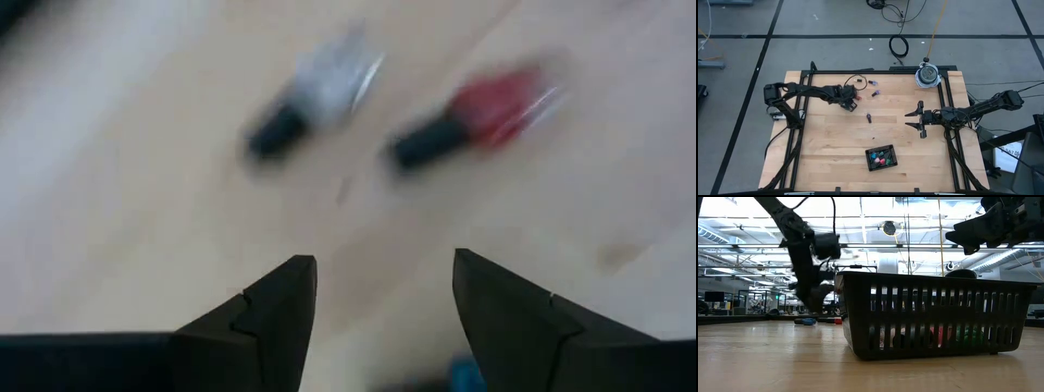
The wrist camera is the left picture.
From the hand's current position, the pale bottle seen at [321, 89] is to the left.
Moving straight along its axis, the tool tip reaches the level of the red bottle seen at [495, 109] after 2.7 centimetres.
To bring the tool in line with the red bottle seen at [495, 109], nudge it right.
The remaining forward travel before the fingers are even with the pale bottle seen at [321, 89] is 4.1 centimetres.
